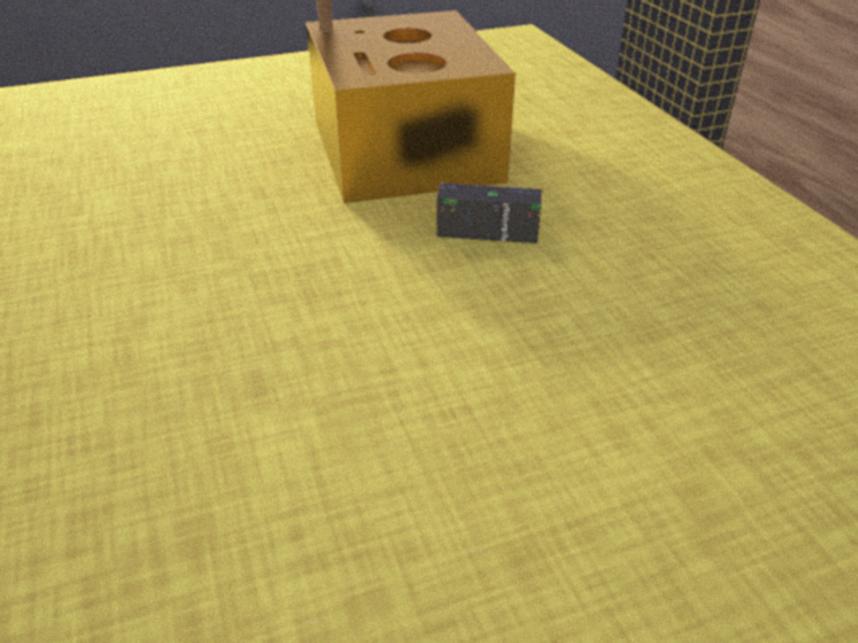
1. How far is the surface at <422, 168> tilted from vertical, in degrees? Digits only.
0
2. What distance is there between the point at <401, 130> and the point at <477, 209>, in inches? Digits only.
3
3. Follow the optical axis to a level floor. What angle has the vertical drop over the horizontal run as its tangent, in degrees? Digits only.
38
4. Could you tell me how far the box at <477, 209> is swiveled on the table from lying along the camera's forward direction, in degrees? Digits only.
83
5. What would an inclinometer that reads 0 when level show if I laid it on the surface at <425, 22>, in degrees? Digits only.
1
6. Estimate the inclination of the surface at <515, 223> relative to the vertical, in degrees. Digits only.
0
